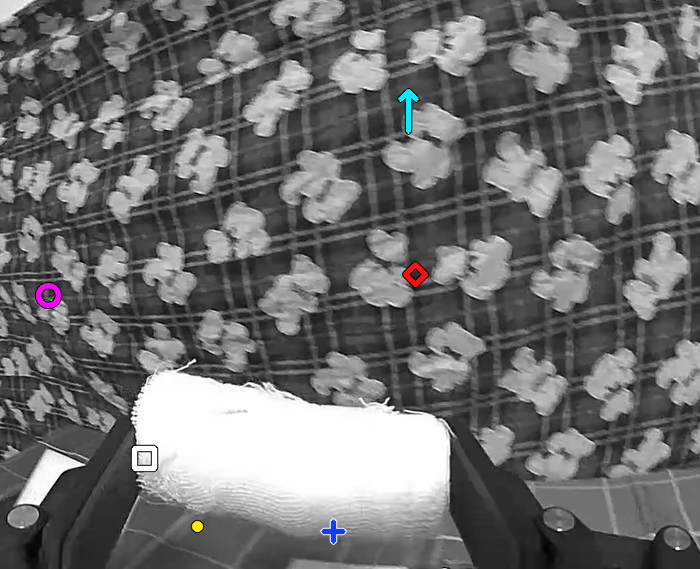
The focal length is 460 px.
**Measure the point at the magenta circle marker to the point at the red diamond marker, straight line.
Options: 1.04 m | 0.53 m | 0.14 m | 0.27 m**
0.53 m

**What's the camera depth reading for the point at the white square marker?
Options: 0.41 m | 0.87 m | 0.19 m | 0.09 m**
0.09 m

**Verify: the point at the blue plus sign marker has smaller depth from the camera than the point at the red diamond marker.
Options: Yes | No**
Yes

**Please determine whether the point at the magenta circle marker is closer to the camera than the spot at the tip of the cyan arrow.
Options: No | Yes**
No

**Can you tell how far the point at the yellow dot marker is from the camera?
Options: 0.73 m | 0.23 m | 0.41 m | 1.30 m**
0.41 m

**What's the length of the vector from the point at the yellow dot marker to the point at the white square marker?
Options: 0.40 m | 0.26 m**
0.40 m

